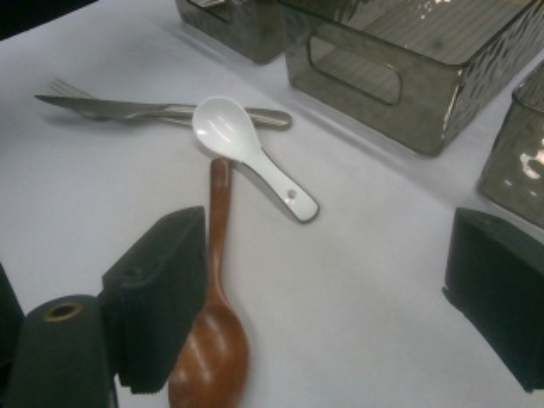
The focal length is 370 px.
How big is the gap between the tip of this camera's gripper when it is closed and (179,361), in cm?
11.9

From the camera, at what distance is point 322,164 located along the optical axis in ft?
0.90

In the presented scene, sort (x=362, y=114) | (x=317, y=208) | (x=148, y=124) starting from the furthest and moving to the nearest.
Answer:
1. (x=148, y=124)
2. (x=362, y=114)
3. (x=317, y=208)

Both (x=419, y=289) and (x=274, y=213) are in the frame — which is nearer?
(x=419, y=289)

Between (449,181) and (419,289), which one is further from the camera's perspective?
(449,181)

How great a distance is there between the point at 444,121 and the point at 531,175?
0.06m

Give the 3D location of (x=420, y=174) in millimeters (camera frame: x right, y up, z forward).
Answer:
(106, 21, 255)

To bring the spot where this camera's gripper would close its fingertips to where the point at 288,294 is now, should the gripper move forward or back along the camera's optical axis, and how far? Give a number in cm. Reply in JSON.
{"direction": "forward", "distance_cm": 10.7}

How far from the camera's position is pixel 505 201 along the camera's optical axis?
221 mm

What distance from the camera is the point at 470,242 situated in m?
0.09

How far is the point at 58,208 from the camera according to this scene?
0.943 feet

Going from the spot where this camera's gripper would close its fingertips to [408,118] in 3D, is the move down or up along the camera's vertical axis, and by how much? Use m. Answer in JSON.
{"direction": "up", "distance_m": 0.068}

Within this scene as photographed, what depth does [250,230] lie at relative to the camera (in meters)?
0.25

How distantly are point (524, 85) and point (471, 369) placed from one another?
149 mm

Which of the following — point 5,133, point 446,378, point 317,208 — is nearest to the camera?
point 446,378

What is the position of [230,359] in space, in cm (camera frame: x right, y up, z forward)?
(-2.0, -7.8, 18.5)

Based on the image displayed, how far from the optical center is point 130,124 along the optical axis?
334 millimetres

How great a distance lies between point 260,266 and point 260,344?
48mm

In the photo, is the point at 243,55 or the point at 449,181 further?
the point at 243,55

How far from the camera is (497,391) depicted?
17.2 centimetres

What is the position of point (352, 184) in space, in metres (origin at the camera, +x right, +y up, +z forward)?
(0.058, 0.014, 0.259)

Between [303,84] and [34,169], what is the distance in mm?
236

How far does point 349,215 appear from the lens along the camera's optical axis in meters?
0.24

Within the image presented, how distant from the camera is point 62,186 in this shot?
30.1 centimetres

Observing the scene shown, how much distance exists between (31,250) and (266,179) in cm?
17.2

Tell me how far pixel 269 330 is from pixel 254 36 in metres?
0.26

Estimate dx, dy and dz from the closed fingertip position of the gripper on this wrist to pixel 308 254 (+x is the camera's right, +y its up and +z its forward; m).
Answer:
(0.008, -0.023, 0.121)
